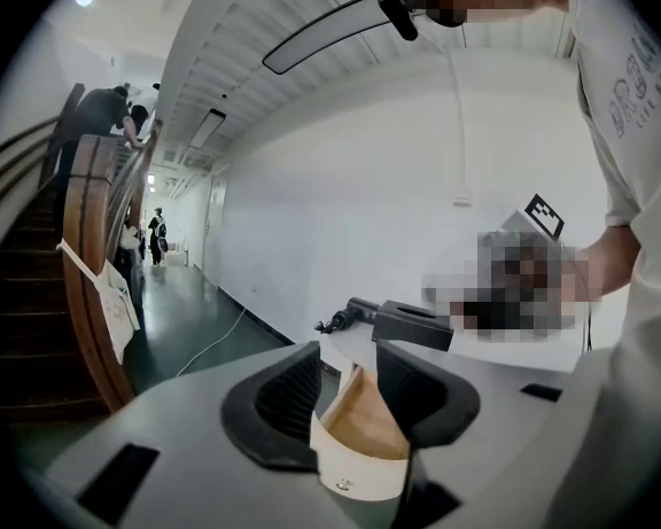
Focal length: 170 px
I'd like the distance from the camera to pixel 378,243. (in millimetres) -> Around 981 mm.
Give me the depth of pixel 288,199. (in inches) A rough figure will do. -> Around 57 in.
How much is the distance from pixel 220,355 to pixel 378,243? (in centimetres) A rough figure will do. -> Around 151 cm.
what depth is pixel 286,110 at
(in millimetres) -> Around 1539 mm.
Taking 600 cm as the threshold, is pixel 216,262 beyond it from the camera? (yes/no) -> No.
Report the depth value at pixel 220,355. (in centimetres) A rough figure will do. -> Around 124 cm.
